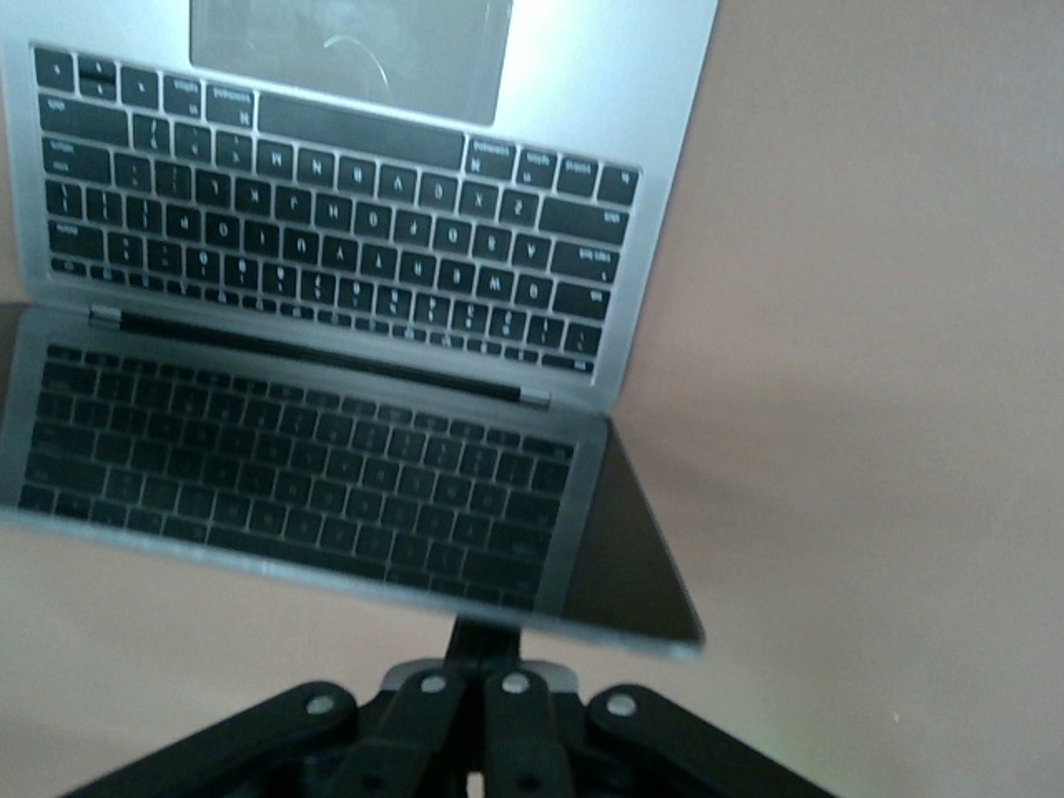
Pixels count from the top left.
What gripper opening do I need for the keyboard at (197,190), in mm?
About 100 millimetres.
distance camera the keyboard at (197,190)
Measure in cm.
About 29.9 centimetres.
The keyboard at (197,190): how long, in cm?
About 27.3 centimetres.
